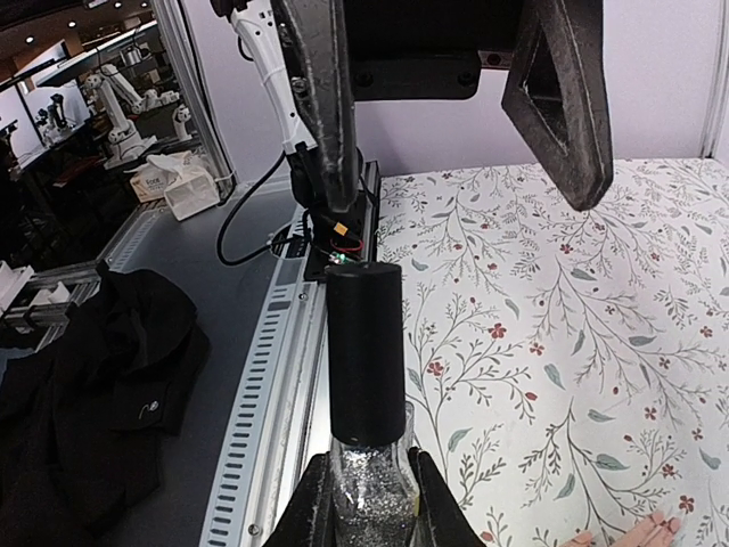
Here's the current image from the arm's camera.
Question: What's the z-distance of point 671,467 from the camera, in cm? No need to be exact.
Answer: 23 centimeters

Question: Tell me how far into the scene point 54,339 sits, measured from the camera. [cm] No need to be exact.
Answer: 51 centimeters

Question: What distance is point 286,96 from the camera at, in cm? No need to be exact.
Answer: 41 centimeters

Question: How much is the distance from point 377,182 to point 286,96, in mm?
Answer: 275 millimeters

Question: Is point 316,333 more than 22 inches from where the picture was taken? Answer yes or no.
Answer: no

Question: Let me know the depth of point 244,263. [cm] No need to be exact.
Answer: 55 centimeters

